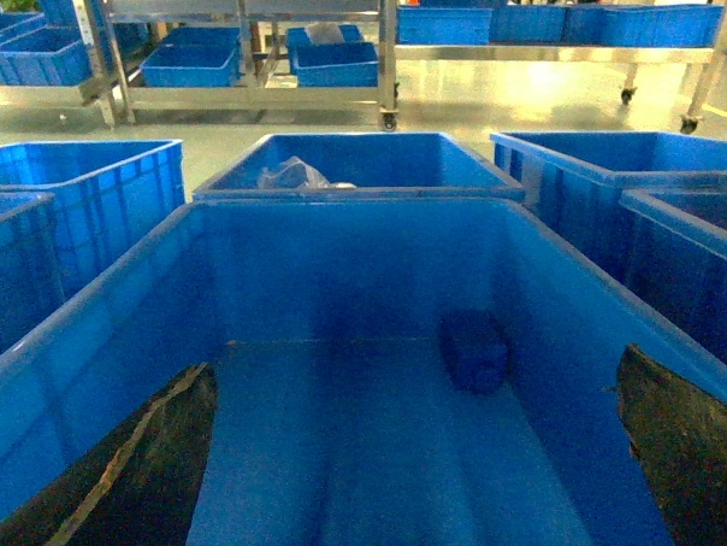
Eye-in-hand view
finger alignment to the large blue bin at (349, 442)	2.3 centimetres left; 25.3 centimetres down
